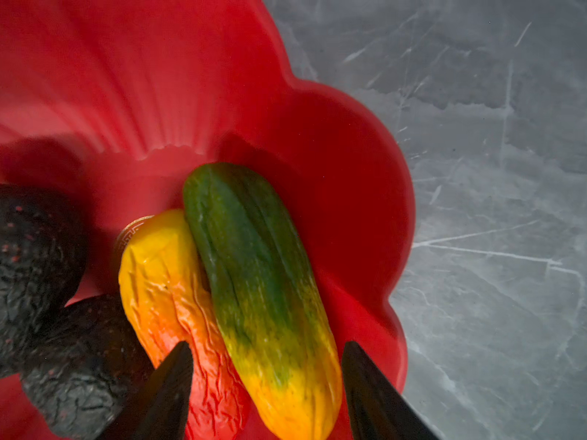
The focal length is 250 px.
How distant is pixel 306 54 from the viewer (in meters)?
0.126

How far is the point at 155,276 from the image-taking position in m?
0.106

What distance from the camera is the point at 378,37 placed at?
128mm

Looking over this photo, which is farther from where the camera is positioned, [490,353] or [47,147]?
[490,353]

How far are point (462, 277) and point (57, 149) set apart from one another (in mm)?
241

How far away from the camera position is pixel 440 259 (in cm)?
16.3

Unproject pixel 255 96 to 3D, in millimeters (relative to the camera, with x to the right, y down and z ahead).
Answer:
(-16, -48, 101)

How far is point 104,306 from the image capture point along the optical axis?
114mm

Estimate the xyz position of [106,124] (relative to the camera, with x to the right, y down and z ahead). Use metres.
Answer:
(-0.093, -0.044, 0.113)

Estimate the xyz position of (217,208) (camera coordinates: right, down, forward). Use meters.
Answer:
(-0.032, -0.005, 0.098)

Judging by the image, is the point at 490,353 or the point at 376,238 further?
the point at 490,353

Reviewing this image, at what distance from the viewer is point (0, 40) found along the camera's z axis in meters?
0.079

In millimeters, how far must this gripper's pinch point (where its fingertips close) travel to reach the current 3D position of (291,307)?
18

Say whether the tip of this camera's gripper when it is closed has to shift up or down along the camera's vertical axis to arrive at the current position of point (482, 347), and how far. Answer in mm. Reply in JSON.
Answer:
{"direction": "down", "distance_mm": 33}

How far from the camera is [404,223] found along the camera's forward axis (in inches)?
3.83

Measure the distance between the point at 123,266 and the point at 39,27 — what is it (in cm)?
8.9

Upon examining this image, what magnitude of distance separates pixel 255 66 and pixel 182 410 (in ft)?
0.386

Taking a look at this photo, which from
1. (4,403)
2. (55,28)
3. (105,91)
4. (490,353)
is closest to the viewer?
(55,28)

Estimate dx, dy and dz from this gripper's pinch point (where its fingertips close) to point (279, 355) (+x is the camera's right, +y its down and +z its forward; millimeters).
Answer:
(4, 1, 2)

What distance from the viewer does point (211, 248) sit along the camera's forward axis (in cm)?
10.1

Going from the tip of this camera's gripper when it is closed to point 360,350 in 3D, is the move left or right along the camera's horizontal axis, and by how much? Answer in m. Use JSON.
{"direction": "right", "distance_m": 0.033}

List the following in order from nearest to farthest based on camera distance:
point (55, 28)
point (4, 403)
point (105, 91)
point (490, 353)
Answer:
point (55, 28) → point (105, 91) → point (4, 403) → point (490, 353)

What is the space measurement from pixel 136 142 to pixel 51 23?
52 mm

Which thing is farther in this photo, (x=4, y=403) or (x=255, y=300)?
(x=4, y=403)

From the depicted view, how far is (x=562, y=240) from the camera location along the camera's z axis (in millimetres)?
167

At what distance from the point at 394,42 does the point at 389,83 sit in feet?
0.059

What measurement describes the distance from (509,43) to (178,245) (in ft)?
0.624
